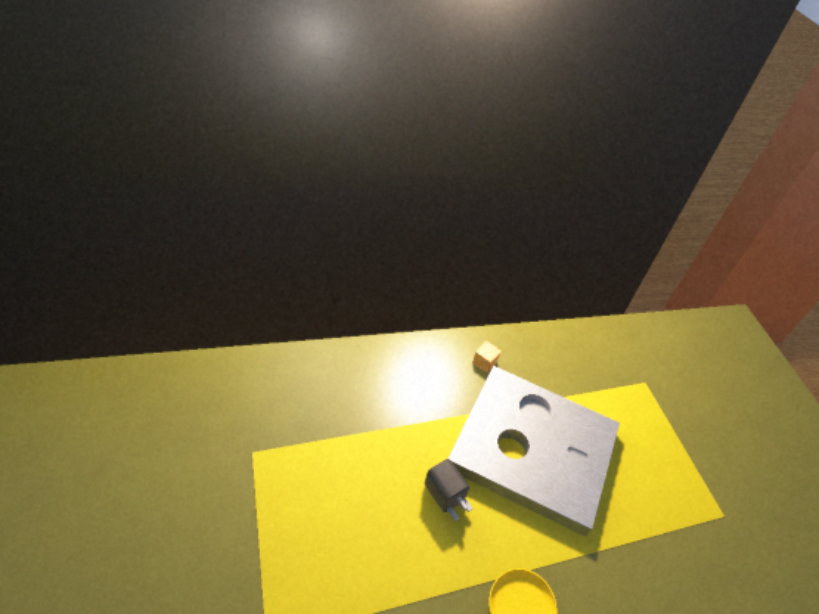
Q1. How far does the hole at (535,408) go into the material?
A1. 13 millimeters

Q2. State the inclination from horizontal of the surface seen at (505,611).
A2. 0°

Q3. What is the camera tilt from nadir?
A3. 42°

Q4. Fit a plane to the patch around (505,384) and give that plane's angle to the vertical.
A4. 90°

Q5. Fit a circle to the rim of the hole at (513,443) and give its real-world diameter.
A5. 46 millimeters

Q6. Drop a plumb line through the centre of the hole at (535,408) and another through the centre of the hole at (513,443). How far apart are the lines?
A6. 71 millimeters

